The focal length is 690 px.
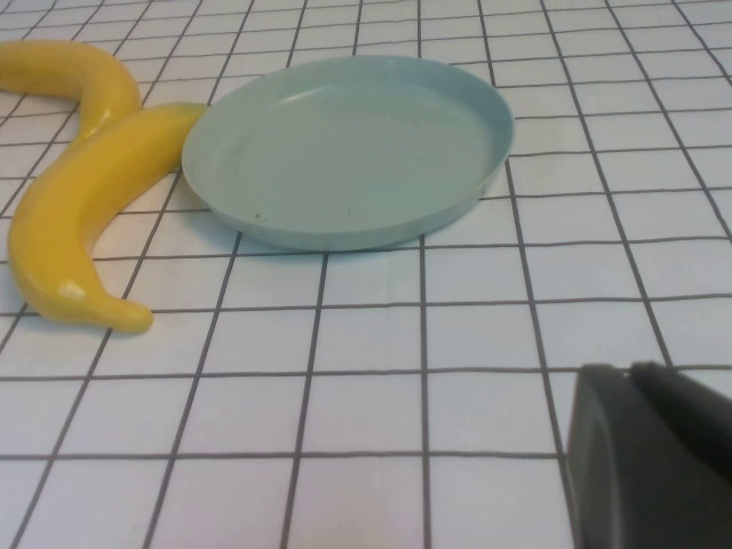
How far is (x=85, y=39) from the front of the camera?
570 millimetres

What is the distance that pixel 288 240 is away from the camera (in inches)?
13.31

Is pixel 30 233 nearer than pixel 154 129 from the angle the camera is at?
Yes

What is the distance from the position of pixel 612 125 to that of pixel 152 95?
0.308m

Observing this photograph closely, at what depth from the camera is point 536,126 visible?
1.376ft

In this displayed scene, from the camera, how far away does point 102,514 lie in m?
0.249

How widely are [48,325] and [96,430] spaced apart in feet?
0.237

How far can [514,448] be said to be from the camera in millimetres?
257

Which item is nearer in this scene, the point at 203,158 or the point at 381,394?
the point at 381,394

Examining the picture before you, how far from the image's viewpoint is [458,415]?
0.885 ft

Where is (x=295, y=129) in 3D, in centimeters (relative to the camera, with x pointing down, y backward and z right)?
(-9.5, -42.9, -3.8)

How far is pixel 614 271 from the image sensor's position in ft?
1.059

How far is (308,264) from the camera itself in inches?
13.46

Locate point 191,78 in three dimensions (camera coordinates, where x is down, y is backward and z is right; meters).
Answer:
(-0.148, -0.503, -0.120)

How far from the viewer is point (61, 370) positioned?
30.1 cm

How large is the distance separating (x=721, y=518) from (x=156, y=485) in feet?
0.730

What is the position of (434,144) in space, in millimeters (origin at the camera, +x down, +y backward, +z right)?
(-81, -404, 46)

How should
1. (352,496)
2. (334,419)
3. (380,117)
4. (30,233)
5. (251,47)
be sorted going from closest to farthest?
(352,496)
(334,419)
(30,233)
(380,117)
(251,47)

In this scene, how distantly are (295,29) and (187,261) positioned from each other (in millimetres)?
284

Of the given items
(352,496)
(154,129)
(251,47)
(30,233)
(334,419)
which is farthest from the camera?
(251,47)

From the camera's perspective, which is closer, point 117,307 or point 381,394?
point 381,394

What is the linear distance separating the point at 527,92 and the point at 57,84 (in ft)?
1.039

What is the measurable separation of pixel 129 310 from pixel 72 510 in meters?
0.091
